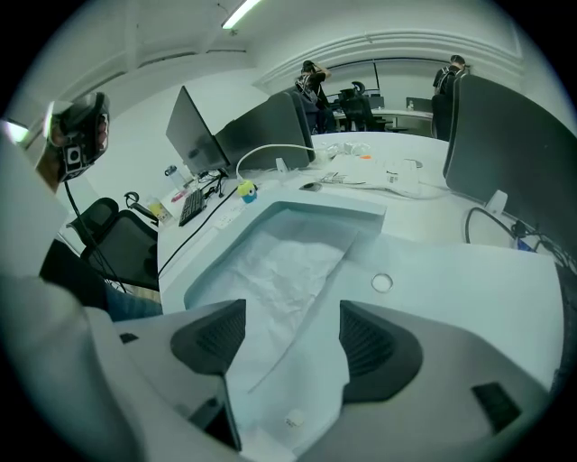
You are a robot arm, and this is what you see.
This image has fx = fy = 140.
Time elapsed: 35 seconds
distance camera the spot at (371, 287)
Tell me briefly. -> Approximately 15.6cm.
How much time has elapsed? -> 35 seconds
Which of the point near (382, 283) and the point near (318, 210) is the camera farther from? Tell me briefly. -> I think the point near (318, 210).
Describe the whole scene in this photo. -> A gripper camera looks over a white desk in an office, with a shallow tray-like area lined with crumpled white sheeting in front of it. Monitors, a keyboard, cables and small items sit around the desk. Office chairs are nearby, and people in dark clothes stand in the background.
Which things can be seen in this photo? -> There are monitors, a keyboard, cables, office chairs, white desks, a crumpled white sheet, people and a gripper with dark fingers.
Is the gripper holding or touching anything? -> The gripper's jaws are open and don't appear to be holding anything.
